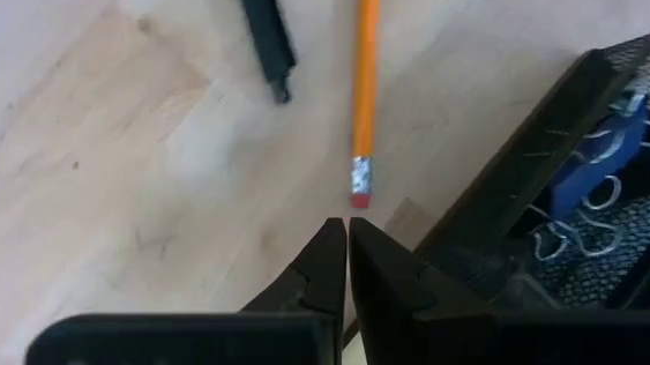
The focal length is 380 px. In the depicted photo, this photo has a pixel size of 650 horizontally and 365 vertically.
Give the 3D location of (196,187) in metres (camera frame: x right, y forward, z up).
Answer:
(-0.047, 0.137, -0.002)

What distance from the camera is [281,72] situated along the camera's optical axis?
0.136 meters

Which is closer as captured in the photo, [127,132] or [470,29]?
[127,132]

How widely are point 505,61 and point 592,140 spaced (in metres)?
0.048

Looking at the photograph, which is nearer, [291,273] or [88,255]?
[291,273]

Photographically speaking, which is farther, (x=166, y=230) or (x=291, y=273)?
(x=166, y=230)

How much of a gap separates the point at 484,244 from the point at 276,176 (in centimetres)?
7.8

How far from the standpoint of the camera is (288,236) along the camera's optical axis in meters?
0.144

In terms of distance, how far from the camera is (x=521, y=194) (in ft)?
0.435

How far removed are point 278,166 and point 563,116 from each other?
0.110 m

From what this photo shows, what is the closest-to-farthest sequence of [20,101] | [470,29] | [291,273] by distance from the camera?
[291,273] → [20,101] → [470,29]

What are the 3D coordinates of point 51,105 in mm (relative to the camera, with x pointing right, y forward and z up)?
(-94, 126, 26)

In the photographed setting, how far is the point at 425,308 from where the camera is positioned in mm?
61

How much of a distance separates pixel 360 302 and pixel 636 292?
116 mm

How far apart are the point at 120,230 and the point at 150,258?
1.4 cm

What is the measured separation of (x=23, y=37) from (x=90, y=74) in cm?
2.4

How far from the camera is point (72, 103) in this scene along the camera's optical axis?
12.7 centimetres

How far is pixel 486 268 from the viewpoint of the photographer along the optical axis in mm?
129

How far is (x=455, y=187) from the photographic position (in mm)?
156

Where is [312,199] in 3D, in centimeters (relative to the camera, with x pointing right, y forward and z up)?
(-0.5, 14.5, -0.6)

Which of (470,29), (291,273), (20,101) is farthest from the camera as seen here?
(470,29)

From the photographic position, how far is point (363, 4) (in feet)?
0.467

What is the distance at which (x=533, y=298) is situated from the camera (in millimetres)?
122
